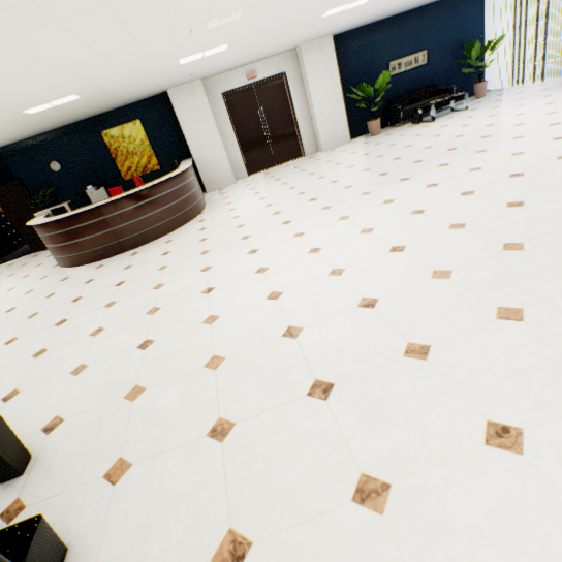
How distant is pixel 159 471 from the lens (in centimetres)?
213

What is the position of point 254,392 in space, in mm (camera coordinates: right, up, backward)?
(-205, -845, -2513)

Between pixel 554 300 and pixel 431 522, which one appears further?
pixel 554 300

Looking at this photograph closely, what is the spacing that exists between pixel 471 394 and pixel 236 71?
34.7 feet

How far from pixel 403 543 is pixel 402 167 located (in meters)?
6.42

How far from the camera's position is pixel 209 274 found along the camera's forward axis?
4.74 meters

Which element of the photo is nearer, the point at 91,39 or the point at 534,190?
the point at 91,39

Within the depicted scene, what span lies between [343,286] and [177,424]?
6.60 ft

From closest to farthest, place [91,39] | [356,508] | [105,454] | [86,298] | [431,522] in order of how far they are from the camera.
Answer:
1. [431,522]
2. [356,508]
3. [105,454]
4. [91,39]
5. [86,298]

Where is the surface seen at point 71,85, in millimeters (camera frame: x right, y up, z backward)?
(-3364, 3142, -5177)

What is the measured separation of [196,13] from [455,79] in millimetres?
10663

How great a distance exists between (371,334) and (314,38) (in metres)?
9.67

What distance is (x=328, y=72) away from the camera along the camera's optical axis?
32.6 ft

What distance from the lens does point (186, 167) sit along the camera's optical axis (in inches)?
307

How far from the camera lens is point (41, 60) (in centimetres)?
368

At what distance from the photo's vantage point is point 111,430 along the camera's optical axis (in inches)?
101

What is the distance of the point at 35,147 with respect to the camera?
9216 millimetres

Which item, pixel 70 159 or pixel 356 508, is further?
pixel 70 159

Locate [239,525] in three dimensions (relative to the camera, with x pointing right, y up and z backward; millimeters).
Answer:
(-222, -1279, -1728)

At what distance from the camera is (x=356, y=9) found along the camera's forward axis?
720cm

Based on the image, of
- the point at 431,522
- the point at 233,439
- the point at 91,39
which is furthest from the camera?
the point at 91,39

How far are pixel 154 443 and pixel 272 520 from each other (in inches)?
42.3

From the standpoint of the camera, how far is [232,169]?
10.8 m
